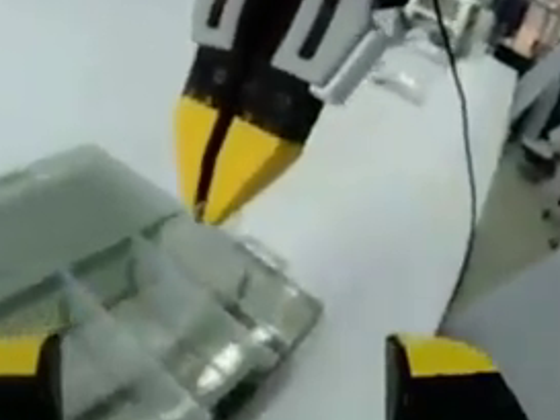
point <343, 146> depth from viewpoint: 533 millimetres
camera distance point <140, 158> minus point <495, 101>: -592 millimetres
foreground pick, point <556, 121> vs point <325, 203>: point <325, 203>
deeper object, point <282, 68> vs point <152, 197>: point <152, 197>
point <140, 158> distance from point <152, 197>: 92 millimetres
